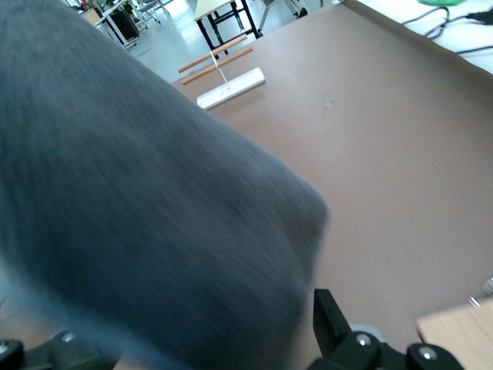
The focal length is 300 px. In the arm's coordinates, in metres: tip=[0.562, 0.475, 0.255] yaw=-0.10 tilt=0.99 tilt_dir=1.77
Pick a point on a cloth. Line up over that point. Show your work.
Cloth: pixel (139, 200)
Going straight down, the gripper lands at: (228, 294)
Gap right in the image ~ 0.003 m
Gap up in the image ~ -0.001 m
Image right, in the arm's axes = (cos(yaw), sin(yaw)) = (cos(-0.10), sin(-0.10)) = (0.995, -0.100)
Image up, in the arm's axes = (-sin(yaw), cos(yaw)) = (0.100, 0.995)
Move = gap right * image right + gap up * image up = 0.003 * (0.995, -0.100) + (-0.001) * (0.100, 0.995) = (0.003, -0.001) m
New position = tip + move = (0.562, 0.475) + (0.003, -0.001) = (0.565, 0.474) m
Length of the move = sqrt(0.003**2 + (-0.001)**2) = 0.003 m
Lined up before moving (within 0.02 m)? 0.003 < 0.02, so yes
